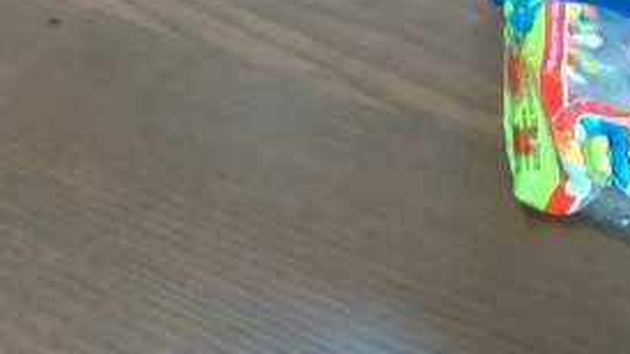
What's the camera's distance to the point at (201, 132)? In metres, please. No need to be exact. Leave out the unit.
Answer: 0.30
How far back from the lens is the point at (385, 286)? In metres, please. No need to be exact. Leave out the unit.
Answer: 0.26
Of the two, the point at (495, 136) and the point at (598, 306), which is closest to the camera?
Answer: point at (598, 306)
What is the distance between the camera and the point at (33, 40)? In metres, please. No need to be exact. Leave out the unit.
Answer: 0.32
depth from camera for the point at (585, 171)
In metres, please. No need to be exact. Leave out the unit.
Answer: 0.28
what is distance of the point at (424, 166) to the camera
In metres, please. No need to be exact. Leave out the unit.
Answer: 0.30
